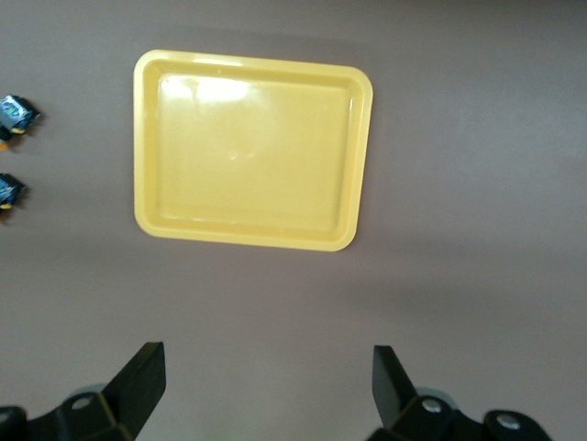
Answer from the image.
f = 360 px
**Estimate the distance from the camera to the yellow tray.**
Roughly 53.7 cm from the viewpoint.

**Can you estimate how wide the yellow tray actually is?**
33.4 cm

